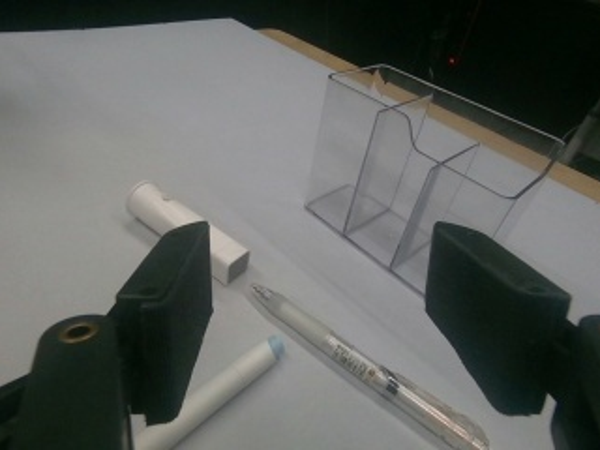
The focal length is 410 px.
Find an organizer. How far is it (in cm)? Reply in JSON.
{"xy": [426, 160], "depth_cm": 21.5}
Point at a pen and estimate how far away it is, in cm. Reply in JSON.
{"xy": [450, 426], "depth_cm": 19.0}
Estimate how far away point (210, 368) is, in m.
0.20
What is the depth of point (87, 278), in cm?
23.2
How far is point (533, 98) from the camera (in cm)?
164.3
